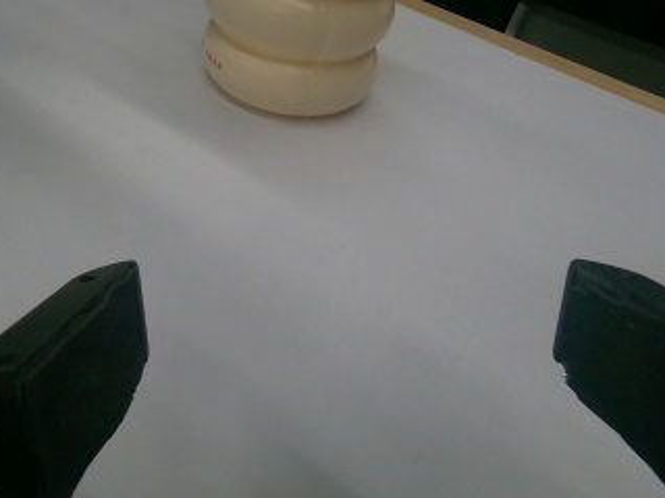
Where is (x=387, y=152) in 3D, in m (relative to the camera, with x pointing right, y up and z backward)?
(0.030, 0.053, -0.251)

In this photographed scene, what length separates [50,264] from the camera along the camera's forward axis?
15.9cm

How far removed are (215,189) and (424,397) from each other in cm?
12.5

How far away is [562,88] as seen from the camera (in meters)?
0.358

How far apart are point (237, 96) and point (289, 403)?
0.173 m

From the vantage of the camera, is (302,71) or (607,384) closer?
(607,384)

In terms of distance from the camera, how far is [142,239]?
0.176m

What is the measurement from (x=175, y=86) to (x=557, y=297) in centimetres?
22.6

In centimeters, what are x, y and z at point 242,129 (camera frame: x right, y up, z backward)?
(-4.8, 6.4, -23.8)

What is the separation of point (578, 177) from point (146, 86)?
0.255 metres

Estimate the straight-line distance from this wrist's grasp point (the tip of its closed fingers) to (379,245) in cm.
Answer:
9.1

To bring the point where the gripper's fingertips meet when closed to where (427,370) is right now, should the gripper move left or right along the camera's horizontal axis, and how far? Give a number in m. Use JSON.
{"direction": "right", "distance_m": 0.031}

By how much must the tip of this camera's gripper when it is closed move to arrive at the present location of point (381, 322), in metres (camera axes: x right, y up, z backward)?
(0.016, -0.022, -0.062)

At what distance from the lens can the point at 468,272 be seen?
0.663 ft

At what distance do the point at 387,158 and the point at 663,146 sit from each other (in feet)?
0.697

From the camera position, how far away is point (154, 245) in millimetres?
175

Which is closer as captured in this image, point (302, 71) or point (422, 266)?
point (422, 266)

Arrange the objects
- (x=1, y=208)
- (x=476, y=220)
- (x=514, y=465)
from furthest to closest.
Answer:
(x=476, y=220)
(x=1, y=208)
(x=514, y=465)

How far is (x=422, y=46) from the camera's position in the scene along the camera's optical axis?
360 millimetres

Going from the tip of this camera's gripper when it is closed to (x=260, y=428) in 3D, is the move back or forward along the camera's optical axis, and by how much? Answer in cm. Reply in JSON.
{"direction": "forward", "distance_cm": 2.5}

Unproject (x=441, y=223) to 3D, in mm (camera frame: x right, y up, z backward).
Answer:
(52, 13, -221)

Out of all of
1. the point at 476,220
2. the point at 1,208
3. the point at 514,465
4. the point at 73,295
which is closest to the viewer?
the point at 73,295

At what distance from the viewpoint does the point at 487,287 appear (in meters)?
0.198

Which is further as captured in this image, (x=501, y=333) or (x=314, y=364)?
(x=501, y=333)

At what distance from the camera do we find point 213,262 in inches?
6.94

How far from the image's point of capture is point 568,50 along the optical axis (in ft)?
4.978

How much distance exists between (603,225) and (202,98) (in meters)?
0.228
